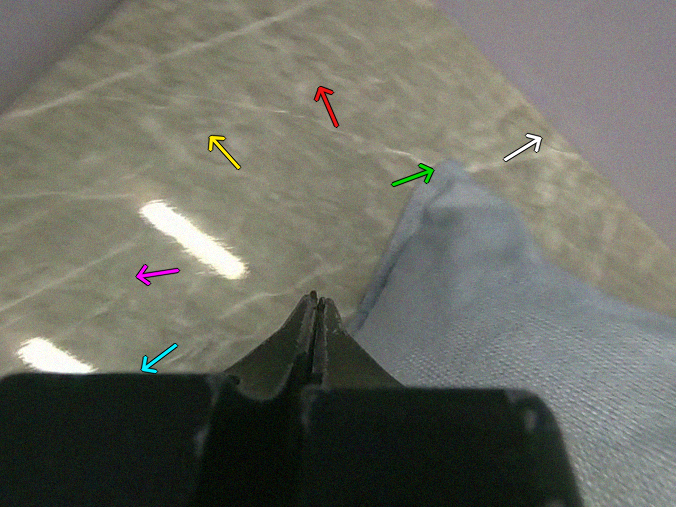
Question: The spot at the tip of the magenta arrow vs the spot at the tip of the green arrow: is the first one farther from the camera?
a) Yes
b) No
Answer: b)

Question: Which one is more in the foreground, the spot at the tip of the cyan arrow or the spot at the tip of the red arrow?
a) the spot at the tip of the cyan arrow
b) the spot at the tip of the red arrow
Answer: a)

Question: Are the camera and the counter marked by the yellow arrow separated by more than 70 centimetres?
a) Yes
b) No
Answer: b)

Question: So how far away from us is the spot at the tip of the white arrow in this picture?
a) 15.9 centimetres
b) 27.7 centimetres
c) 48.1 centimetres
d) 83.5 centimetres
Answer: c)

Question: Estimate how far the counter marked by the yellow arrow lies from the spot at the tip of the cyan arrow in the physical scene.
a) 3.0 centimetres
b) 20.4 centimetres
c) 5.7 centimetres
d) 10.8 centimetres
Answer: b)

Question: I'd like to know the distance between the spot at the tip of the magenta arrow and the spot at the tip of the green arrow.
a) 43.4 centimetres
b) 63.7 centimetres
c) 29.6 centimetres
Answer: c)

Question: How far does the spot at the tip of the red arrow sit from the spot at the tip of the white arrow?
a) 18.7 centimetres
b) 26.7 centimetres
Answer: b)

